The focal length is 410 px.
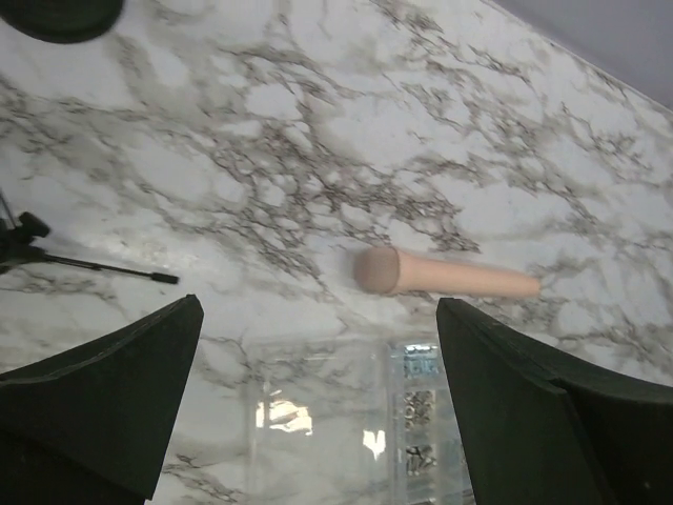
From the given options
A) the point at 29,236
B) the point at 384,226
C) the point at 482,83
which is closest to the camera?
the point at 29,236

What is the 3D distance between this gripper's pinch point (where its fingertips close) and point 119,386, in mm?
73

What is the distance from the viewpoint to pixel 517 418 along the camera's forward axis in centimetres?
8.6

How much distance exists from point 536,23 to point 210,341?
592mm

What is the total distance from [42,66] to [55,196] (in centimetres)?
11.4

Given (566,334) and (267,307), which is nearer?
(267,307)

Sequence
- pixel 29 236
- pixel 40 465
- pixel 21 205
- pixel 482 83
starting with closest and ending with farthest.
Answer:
pixel 40 465 < pixel 29 236 < pixel 21 205 < pixel 482 83

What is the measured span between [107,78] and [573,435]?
437mm

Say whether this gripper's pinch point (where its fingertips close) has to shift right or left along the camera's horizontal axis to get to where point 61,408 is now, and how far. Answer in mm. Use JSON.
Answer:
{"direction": "left", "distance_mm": 43}

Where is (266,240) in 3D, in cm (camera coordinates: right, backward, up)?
(-7.2, -40.8, 1.7)

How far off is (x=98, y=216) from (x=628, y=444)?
39.8cm

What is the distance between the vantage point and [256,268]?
1.320 ft

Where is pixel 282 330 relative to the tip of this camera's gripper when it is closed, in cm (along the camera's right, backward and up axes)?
(-5.0, -25.7, -5.3)

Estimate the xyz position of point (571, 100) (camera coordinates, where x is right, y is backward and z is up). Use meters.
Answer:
(0.330, -0.579, 0.223)

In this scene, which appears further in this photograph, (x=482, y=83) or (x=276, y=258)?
(x=482, y=83)

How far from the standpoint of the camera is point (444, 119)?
0.498 metres

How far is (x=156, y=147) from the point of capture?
0.380 m

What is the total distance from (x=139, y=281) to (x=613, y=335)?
60.1cm

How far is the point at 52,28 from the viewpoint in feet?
1.142

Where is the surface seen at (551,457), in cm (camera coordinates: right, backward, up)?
(3.8, -7.3, -3.6)

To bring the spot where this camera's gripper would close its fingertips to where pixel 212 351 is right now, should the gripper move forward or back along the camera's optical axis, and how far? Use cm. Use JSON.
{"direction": "forward", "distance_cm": 23.2}

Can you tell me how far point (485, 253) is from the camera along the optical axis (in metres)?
0.501

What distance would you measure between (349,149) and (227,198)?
0.143 metres

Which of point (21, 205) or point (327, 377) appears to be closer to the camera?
point (21, 205)

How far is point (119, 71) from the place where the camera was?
37.5 cm

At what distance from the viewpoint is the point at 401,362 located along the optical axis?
1.448 ft

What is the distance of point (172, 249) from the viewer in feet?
1.238
